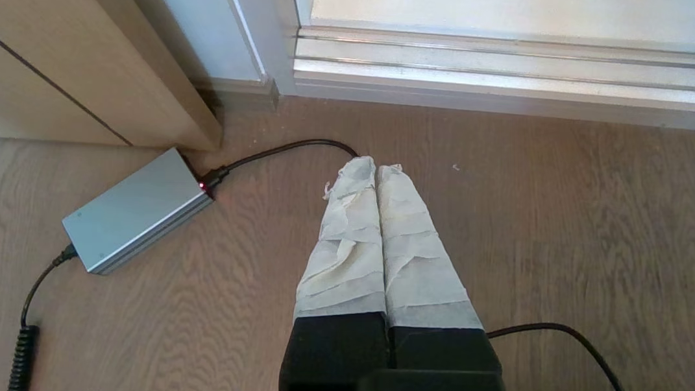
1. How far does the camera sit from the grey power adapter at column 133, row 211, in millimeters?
around 653 millimeters
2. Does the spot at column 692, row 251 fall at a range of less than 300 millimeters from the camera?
no
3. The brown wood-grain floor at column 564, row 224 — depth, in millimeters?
around 701 millimeters
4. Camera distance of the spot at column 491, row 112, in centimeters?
around 75.9 centimeters
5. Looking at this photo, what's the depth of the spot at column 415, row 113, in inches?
around 29.9 inches
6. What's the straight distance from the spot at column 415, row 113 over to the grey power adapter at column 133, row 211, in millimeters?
around 497 millimeters
